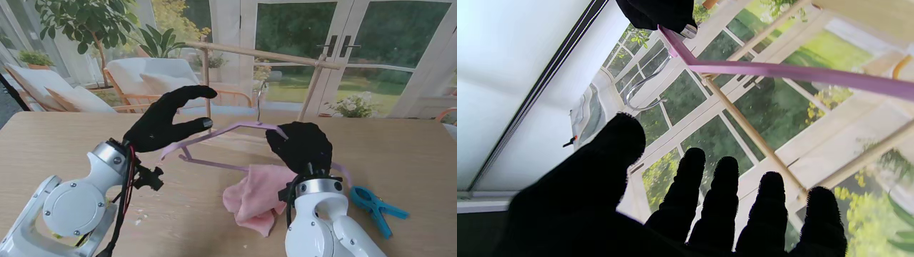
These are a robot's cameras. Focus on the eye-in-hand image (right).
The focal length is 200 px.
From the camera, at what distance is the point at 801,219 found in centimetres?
43.7

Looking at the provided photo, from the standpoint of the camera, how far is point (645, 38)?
3.492 feet

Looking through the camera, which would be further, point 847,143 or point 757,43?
point 757,43

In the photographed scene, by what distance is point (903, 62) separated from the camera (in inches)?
17.17

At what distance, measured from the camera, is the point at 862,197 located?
39.8 cm

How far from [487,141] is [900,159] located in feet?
6.223

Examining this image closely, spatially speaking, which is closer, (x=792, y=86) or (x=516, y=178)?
(x=792, y=86)

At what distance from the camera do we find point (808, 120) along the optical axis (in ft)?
1.630

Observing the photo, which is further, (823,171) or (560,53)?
(560,53)

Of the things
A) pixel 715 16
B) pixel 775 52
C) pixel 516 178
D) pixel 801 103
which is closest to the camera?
pixel 801 103

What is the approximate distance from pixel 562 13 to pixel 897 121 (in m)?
1.351

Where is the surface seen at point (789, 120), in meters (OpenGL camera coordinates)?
(0.265, 0.025, -0.522)

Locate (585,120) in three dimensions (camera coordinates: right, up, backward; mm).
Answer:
(-588, 51, -1089)

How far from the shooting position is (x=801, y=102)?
524mm

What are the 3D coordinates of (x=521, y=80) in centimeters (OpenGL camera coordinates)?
(-95.3, 27.4, -108.7)

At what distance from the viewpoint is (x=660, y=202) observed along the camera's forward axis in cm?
64.7

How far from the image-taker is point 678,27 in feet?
0.610

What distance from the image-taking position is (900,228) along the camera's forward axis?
1.174 ft

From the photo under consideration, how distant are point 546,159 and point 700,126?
1396 mm

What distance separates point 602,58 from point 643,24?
3.608 feet

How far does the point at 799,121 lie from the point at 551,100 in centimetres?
135.9

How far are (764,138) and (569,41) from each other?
112.1 centimetres

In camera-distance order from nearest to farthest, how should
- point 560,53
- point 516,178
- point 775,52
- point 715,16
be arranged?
point 775,52 < point 715,16 < point 560,53 < point 516,178
